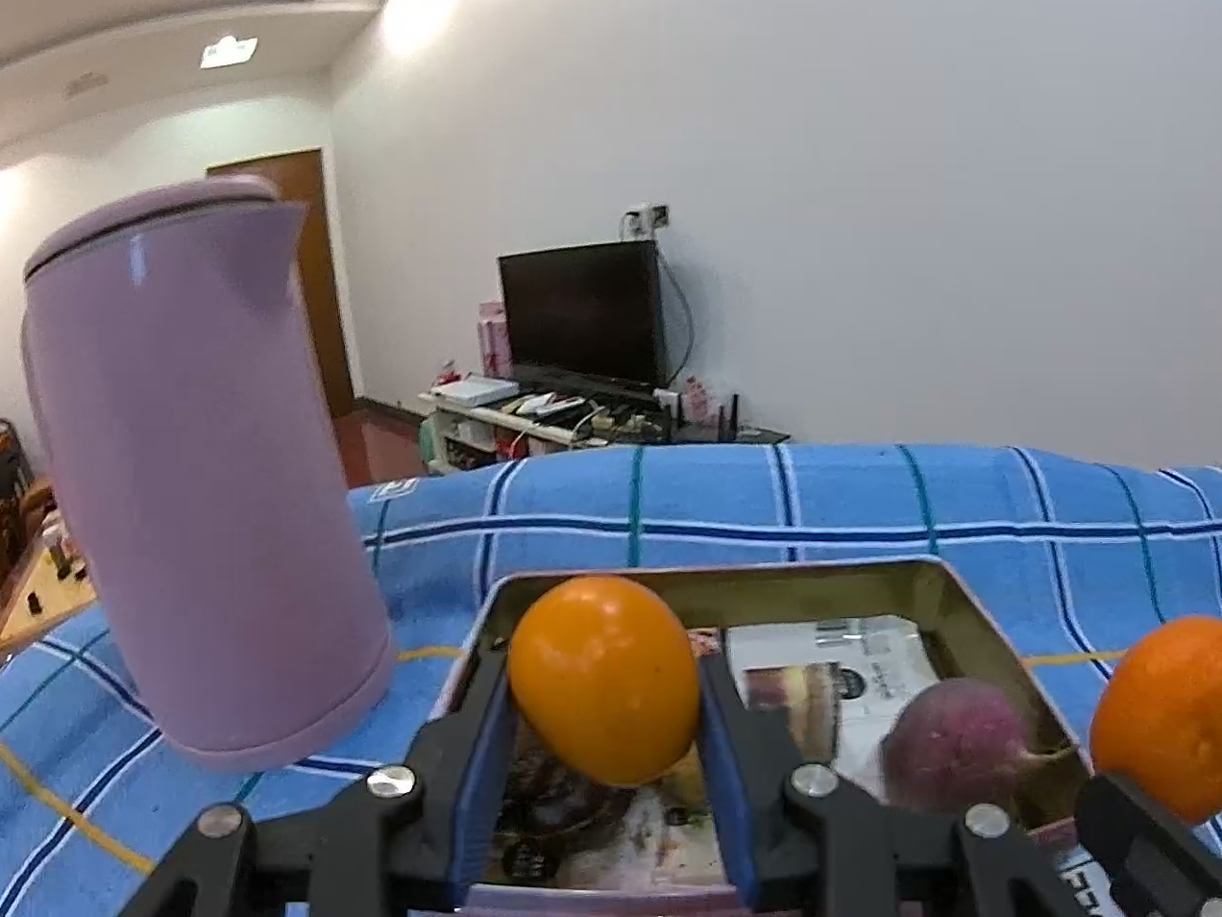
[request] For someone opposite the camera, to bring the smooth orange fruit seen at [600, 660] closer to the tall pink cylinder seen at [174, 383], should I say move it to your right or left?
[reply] Right
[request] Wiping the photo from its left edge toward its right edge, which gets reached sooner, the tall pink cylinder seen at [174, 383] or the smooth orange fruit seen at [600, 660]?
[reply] The tall pink cylinder
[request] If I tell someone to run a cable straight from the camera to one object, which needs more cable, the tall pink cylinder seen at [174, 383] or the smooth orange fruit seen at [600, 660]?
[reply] The tall pink cylinder
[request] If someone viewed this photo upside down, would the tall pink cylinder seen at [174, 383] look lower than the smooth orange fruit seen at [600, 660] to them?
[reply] Yes
